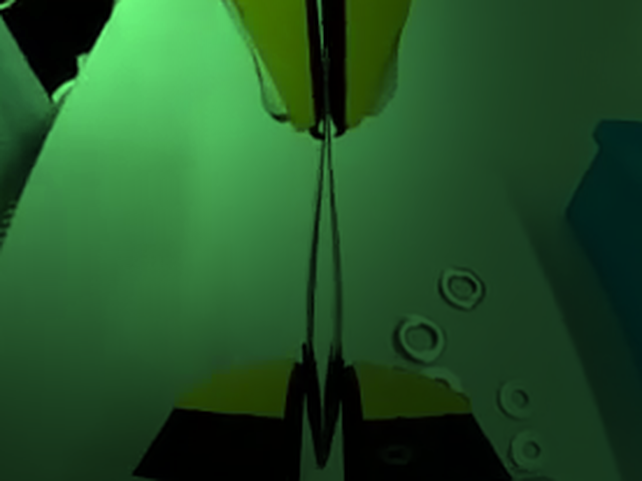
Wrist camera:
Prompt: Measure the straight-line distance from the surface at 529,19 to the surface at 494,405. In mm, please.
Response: about 377 mm

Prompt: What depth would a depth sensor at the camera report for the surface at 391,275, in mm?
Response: about 193 mm

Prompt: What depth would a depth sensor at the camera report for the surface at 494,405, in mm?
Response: about 161 mm

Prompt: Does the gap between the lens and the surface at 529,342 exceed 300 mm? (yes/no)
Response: no

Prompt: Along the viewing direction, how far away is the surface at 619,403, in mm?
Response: about 163 mm

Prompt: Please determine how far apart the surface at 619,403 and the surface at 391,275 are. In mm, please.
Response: about 109 mm

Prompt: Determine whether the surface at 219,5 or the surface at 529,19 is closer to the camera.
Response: the surface at 219,5

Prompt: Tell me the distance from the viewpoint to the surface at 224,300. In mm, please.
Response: about 175 mm

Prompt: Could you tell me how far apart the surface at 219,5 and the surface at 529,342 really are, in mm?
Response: about 302 mm

